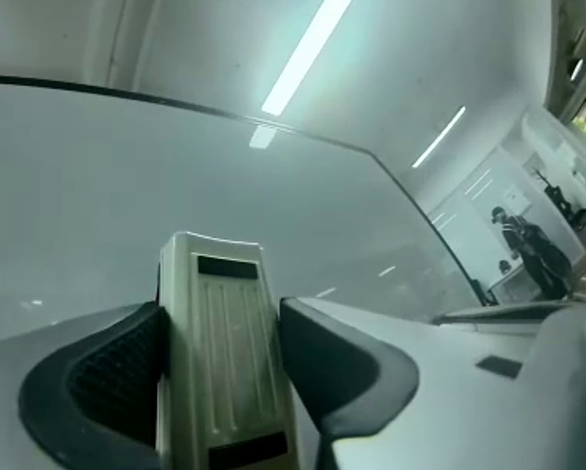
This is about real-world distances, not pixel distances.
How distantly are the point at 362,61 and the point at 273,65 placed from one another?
1.05m

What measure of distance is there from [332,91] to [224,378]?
3.09 m

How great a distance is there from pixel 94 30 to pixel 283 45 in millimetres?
1738

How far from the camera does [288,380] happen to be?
10.2cm

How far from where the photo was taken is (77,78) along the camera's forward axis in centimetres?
112.9

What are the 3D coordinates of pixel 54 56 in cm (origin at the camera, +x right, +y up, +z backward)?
(-172.2, 133.6, -87.9)

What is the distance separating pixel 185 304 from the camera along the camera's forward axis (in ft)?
0.30

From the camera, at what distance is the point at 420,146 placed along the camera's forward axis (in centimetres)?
457.0

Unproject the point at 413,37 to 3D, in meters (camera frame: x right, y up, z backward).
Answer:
(1.631, 2.205, -2.313)

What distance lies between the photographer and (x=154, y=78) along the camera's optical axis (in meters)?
1.56

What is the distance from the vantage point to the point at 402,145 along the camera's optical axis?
428.7 centimetres

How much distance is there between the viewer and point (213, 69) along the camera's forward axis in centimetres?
183.5

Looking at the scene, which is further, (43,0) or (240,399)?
(43,0)

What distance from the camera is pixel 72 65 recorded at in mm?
1029

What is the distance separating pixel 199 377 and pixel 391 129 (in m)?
4.34

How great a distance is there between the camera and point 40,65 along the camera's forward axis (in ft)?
2.79

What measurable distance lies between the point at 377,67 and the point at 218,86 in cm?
191.5

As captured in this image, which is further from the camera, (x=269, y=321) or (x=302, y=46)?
(x=302, y=46)

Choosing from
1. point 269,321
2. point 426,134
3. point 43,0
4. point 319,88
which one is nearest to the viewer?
point 269,321

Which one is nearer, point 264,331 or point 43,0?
point 264,331

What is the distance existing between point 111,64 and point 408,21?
3.12 metres

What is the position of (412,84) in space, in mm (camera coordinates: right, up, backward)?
(1823, 1992, -3036)

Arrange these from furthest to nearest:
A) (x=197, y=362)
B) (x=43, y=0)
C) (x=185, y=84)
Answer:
(x=185, y=84) > (x=43, y=0) > (x=197, y=362)
